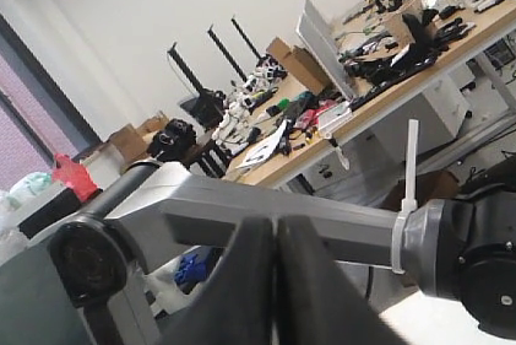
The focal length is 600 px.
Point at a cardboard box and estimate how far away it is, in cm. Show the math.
Position in the image: (298, 62)
Opposite edges: (274, 38), (324, 88)
Size in pixels = sqrt((324 - 274)**2 + (88 - 38)**2) = 71 px
True size ~ 28.1 cm
Depth = focal length * true size / size in pixels = 600 * 28.1 / 71 = 237.5 cm
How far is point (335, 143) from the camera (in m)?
1.90
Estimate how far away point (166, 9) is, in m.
5.33
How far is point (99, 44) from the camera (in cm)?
553.9
